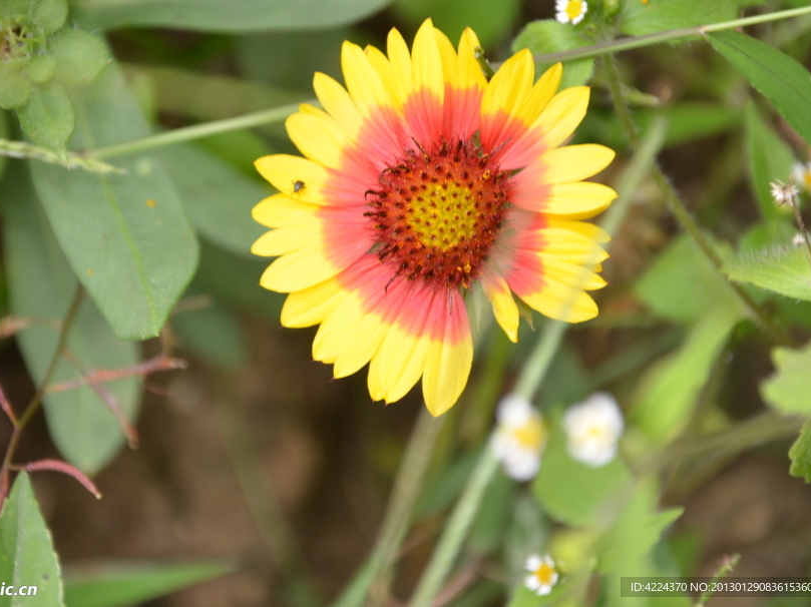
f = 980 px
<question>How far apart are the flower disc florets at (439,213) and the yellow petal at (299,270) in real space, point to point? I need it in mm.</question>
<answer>25mm</answer>
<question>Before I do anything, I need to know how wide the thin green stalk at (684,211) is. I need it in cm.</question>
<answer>0.2cm</answer>
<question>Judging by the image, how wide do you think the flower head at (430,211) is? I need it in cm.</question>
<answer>6.1cm</answer>
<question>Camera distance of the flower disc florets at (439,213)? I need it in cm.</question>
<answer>16.3cm</answer>
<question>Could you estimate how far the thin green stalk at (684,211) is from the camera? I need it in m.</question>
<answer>0.166m</answer>
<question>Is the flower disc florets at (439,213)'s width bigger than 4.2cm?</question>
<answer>No</answer>
